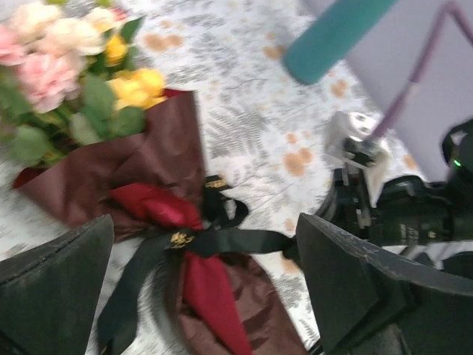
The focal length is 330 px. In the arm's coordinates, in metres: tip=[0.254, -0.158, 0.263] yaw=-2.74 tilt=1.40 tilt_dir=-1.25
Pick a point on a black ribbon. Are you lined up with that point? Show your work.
Black ribbon: at (221, 238)
Where the gripper would land if lowered straight down: (114, 294)
Error right in the picture ≈ 0.095 m
Error up in the picture ≈ 0.058 m
Picture right, in the arm's axes = (cos(yaw), sin(yaw)) = (cos(-2.74), sin(-2.74)) = (-0.920, -0.391)
Picture up, in the arm's axes = (-sin(yaw), cos(yaw)) = (0.391, -0.920)
Move = error right · picture right + error up · picture up = 0.095 · (-0.920, -0.391) + 0.058 · (0.391, -0.920) = (-0.065, -0.091) m
Goal = tip + move = (0.254, -0.158) + (-0.065, -0.091) = (0.189, -0.249) m
Distance to move = √((-0.065)² + (-0.091)²) = 0.112 m
Lined up (within 0.02 m)? 0.112 ≥ 0.02, so no
